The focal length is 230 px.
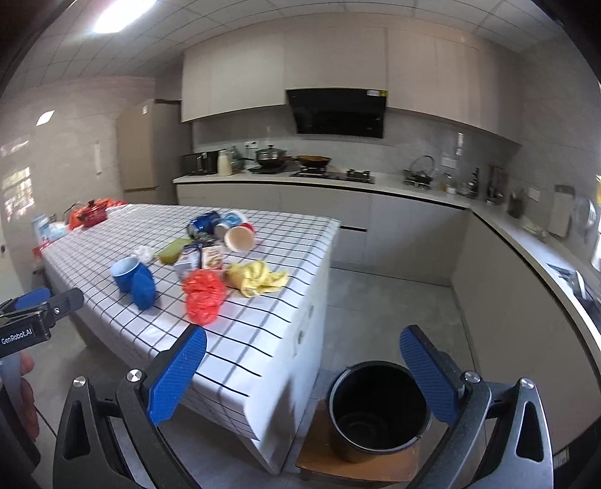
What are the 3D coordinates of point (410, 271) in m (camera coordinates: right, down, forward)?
(0.962, 0.108, 1.907)

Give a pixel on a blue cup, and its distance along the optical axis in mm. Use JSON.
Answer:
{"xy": [126, 277], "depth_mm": 376}

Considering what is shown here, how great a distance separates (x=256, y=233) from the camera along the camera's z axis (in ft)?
2.19

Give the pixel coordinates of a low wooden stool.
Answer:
(353,459)

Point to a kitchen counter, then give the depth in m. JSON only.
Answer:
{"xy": [413, 188], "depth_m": 1.732}

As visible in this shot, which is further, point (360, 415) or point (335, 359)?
point (335, 359)

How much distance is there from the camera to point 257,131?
7.332ft

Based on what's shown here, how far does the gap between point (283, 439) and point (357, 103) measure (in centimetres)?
226.7

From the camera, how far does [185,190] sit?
7.307 ft

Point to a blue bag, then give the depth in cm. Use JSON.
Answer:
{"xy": [144, 289], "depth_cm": 35.4}

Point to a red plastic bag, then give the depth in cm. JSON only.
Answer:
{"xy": [203, 293], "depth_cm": 34.5}

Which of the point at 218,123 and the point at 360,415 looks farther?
the point at 218,123

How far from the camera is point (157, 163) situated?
2.02 meters

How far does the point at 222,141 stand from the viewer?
2402 mm

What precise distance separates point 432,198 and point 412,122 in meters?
0.85

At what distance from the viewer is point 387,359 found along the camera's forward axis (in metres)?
1.23

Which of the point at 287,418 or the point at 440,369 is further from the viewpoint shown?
the point at 287,418

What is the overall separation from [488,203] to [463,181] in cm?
34.5

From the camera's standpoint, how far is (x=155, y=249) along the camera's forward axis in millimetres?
577

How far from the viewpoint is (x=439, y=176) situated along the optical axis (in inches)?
74.28

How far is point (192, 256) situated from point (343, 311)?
4.382ft

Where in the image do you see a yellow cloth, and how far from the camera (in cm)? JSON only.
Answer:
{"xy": [255, 278], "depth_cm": 41.3}

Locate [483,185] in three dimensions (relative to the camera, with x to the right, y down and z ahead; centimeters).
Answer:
(184.9, -76.1, 173.9)
